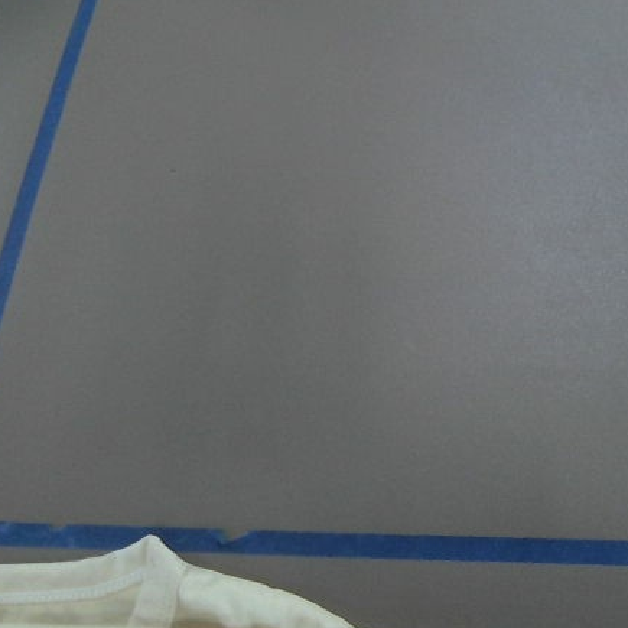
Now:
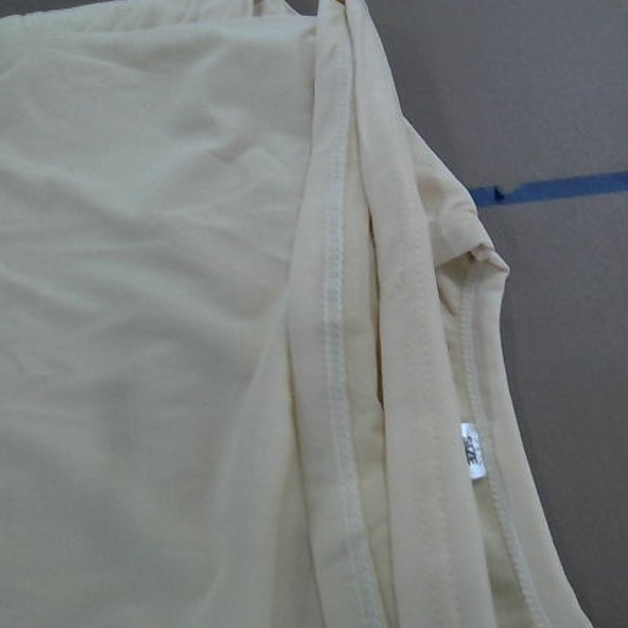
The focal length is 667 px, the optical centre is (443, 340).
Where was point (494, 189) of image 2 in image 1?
[219, 532]
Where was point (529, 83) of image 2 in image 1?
[289, 402]
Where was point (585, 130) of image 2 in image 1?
[329, 472]
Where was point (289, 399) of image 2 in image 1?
out of view
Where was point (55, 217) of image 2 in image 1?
out of view
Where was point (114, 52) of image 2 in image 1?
out of view
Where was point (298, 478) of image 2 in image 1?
out of view
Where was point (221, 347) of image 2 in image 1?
out of view
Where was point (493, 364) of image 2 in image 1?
out of view
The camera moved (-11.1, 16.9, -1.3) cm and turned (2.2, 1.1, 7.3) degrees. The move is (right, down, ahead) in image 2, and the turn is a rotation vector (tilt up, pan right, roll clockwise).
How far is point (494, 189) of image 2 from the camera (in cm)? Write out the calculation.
Match in image 1: (219, 532)
Lens distortion: small
Without the rotation = (219, 532) rotated by (-2.2, -1.1, -7.3) degrees = (230, 590)
Disparity in y = 590 - 189 = 401 px
Pixels from centre = 590 - 340 = 250 px
Depth = (focal length * move down - pixels from centre * move ahead) / disparity = (667 * 16.9 - 250 * (-1.3)) / 401 = (11272.3 - (-325)) / 401 = 11597.3 / 401 = 28.9 cm
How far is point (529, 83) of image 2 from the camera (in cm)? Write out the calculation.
Match in image 1: (289, 402)
Lens distortion: small
Without the rotation = (289, 402) rotated by (-2.2, -1.1, -7.3) degrees = (286, 448)
Disparity in y = 448 - 83 = 365 px
Pixels from centre = 448 - 340 = 108 px
Depth = (focal length * move down - pixels from centre * move ahead) / disparity = (667 * 16.9 - 108 * (-1.3)) / 365 = (11272.3 - (-140.4)) / 365 = 11412.7 / 365 = 31.3 cm
